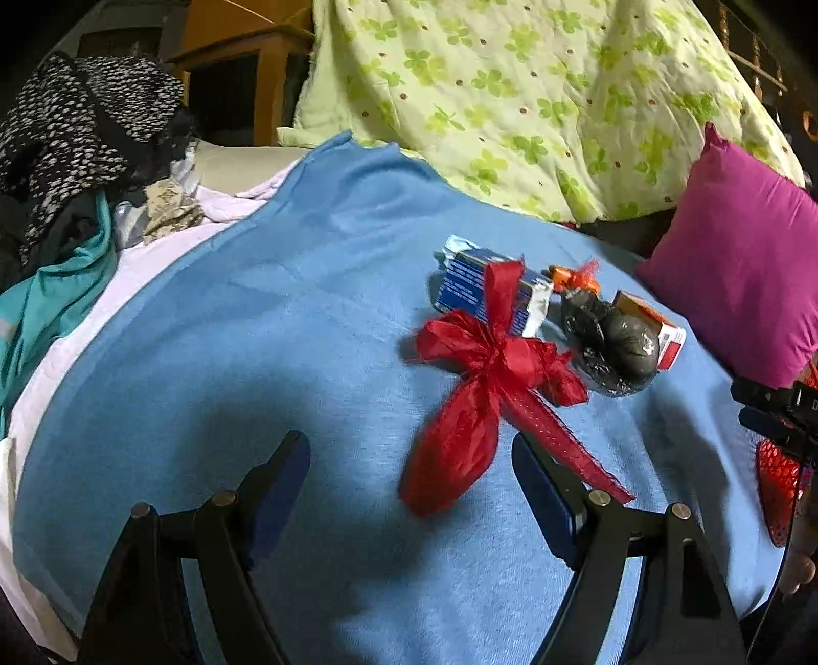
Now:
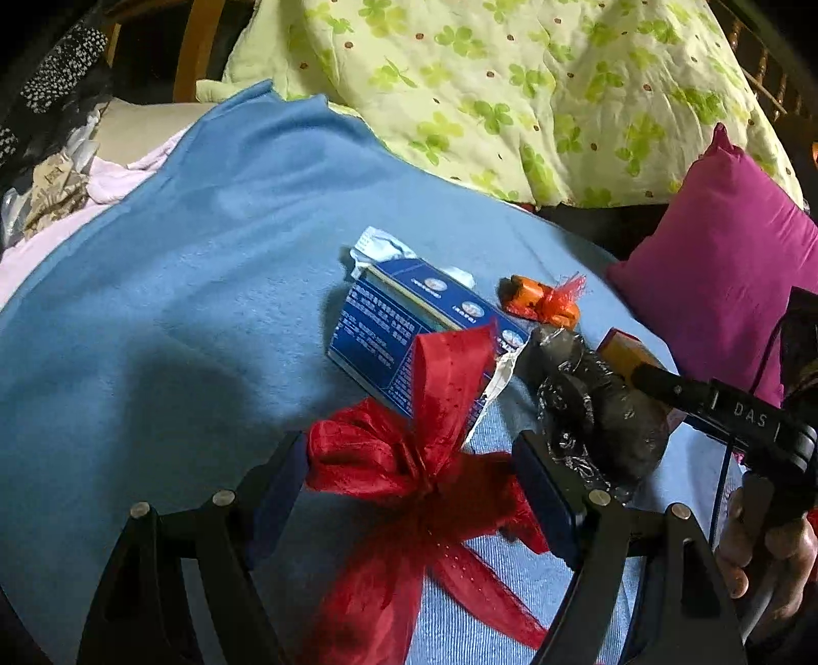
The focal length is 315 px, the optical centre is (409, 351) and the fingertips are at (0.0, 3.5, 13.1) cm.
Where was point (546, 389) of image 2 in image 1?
[571, 319]
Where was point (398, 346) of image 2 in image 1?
[479, 291]
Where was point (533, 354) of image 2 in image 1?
[563, 305]
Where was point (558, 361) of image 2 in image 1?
[578, 305]
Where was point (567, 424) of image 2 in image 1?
[588, 341]
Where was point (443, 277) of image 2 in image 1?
[501, 256]
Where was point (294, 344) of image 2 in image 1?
[412, 301]
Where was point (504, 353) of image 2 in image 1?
[537, 285]
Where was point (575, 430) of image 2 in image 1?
[594, 345]
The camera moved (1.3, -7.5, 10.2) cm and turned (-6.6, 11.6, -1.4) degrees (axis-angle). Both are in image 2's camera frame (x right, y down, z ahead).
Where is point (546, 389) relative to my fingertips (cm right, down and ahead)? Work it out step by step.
In image 1: (571, 319)
Lens distortion: large, but it has little effect on this depth
With the camera's turn undone = (571, 319) rotated by (6.6, -11.6, 1.4) degrees = (500, 289)
Disparity in y = 289 - 389 = -100 px
Pixels from centre = 289 - 351 = -62 px
Depth = (focal length · move down - pixels from centre · move ahead) / disparity = (315 · (-7.5) - (-62) · 10.2) / (-100) = (-2362.5 - (-632.4)) / (-100) = -1730.1 / (-100) = 17.3 cm
Right of the camera ≈ 8.2 cm
Down from the camera ≈ 2.2 cm
Offset = (right, down, depth) - fingertips = (8.2, 2.2, 17.3) - (0.0, 3.5, 13.1) = (8.2, -1.3, 4.2) cm
Would the fingertips close on that exact spot? no
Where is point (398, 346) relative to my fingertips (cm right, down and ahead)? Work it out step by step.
In image 1: (479, 291)
Lens distortion: small
With the camera's turn undone = (479, 291) rotated by (6.6, -11.6, 1.4) degrees = (417, 255)
Disparity in y = 255 - 346 = -91 px
Pixels from centre = 255 - 351 = -96 px
Depth = (focal length · move down - pixels from centre · move ahead) / disparity = (315 · (-7.5) - (-96) · 10.2) / (-91) = (-2362.5 - (-979.2)) / (-91) = -1383.3 / (-91) = 15.2 cm
Right of the camera = (x - centre x) · depth / focal length = (398 - 409) · 15.2 / 315 = -0.5 cm
Down from the camera = (y - centre y) · depth / focal length = (346 - 351) · 15.2 / 315 = -0.2 cm
Offset = (right, down, depth) - fingertips = (-0.5, -0.2, 15.2) - (0.0, 3.5, 13.1) = (-0.5, -3.7, 2.1) cm
Would the fingertips close on that exact spot? no
